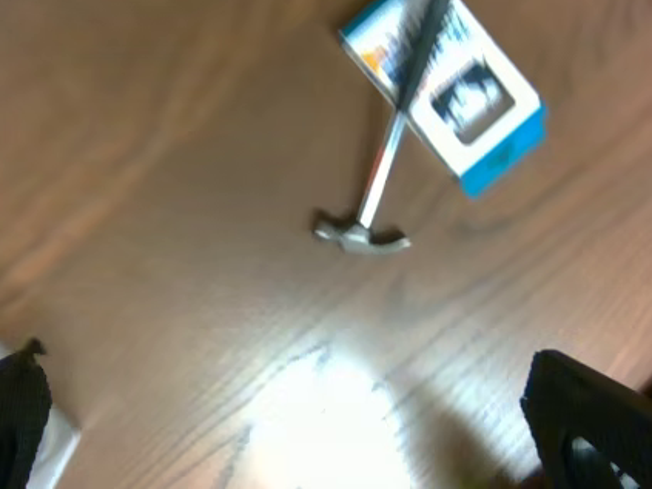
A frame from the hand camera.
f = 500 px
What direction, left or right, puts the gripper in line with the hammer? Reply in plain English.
Right.

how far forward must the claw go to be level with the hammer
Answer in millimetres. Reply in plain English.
Approx. 246 millimetres.

